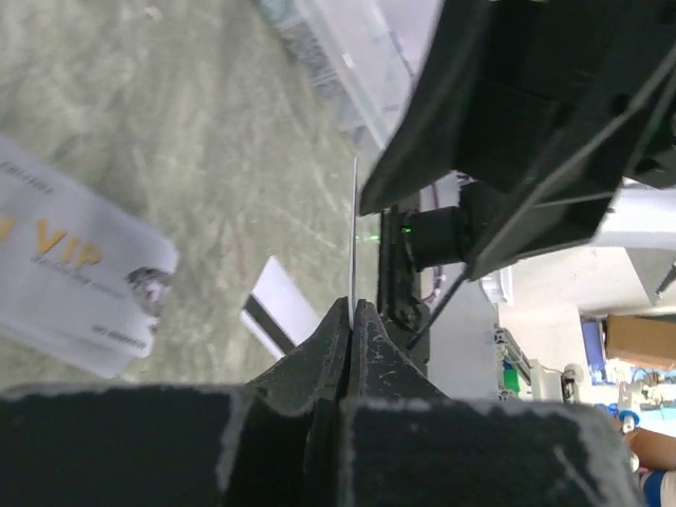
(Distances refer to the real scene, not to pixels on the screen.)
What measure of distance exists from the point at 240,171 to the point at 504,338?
755 mm

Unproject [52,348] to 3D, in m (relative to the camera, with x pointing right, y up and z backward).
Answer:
(-0.108, -0.036, -0.181)

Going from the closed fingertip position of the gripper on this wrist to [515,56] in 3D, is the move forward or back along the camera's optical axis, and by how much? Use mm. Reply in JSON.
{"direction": "forward", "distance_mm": 23}

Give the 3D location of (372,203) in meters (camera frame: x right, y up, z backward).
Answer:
(0.015, 0.021, -0.189)

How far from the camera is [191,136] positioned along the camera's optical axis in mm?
264

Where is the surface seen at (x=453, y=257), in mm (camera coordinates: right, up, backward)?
(123, -4, -474)

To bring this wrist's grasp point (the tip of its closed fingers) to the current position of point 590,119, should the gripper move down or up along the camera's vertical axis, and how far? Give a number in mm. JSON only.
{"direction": "up", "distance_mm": 66}

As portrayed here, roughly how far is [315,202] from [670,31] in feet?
0.865

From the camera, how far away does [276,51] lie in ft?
1.174

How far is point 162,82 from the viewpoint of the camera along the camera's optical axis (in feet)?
0.830

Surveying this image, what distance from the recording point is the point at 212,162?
27.7cm

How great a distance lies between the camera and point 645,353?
7.094ft

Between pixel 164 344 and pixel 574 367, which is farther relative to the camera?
pixel 574 367

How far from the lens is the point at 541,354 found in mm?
2344

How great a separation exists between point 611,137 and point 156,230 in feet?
0.692

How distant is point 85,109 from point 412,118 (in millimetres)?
145

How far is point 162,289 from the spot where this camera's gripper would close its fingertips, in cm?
11.4

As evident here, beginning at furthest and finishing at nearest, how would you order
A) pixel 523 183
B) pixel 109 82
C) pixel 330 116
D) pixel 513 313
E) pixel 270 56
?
pixel 513 313, pixel 330 116, pixel 270 56, pixel 109 82, pixel 523 183

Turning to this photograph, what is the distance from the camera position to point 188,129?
0.864ft

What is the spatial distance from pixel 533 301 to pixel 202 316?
2262 mm

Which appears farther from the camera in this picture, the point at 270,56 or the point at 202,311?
the point at 270,56

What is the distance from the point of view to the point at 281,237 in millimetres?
322

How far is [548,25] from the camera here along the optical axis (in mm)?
162

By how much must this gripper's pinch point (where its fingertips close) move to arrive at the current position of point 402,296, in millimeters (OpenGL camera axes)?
(61, -25, -314)

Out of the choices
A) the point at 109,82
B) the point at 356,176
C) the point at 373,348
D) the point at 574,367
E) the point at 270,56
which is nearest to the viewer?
the point at 373,348

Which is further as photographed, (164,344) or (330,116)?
(330,116)

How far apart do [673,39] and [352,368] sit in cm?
15.1
